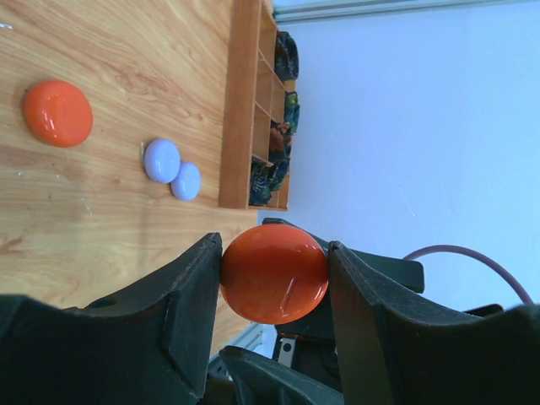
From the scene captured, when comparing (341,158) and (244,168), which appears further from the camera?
(341,158)

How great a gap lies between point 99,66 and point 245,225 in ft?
1.346

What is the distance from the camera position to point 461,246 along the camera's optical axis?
68.5 cm

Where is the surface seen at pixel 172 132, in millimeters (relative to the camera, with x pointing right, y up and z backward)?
(-126, 90, -403)

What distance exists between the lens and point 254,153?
599 millimetres

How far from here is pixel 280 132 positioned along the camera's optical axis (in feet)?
1.989

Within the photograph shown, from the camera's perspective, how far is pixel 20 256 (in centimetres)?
23.5

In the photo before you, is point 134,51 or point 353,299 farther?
point 134,51

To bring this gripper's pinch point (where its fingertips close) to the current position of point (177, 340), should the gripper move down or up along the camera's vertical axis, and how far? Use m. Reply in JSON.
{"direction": "down", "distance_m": 0.017}

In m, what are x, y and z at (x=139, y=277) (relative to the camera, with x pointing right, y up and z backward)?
(-0.149, -0.079, -0.360)

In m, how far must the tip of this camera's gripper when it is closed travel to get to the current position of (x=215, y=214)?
0.390

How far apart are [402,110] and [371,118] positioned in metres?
0.067

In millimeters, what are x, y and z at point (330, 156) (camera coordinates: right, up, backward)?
(128, 114, -770)

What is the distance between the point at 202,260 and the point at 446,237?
699 millimetres

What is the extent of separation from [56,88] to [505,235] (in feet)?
2.534

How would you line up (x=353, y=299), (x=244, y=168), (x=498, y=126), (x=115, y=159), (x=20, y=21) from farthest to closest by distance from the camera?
(x=498, y=126)
(x=244, y=168)
(x=115, y=159)
(x=20, y=21)
(x=353, y=299)

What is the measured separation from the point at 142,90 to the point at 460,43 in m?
0.683

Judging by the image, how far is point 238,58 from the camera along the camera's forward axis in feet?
1.743

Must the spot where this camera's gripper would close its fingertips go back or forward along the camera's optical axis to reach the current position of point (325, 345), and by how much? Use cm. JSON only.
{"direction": "forward", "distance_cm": 8.3}

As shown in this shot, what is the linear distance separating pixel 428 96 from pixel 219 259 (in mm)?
723

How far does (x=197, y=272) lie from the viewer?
107 millimetres

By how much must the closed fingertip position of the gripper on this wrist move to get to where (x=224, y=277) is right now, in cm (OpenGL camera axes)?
(-2.1, -1.2, 0.8)

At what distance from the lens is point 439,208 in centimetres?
70.0

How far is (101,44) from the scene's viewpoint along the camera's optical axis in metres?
0.292

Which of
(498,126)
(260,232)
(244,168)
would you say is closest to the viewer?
(260,232)

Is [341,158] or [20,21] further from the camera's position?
[341,158]

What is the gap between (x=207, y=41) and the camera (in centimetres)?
47.0
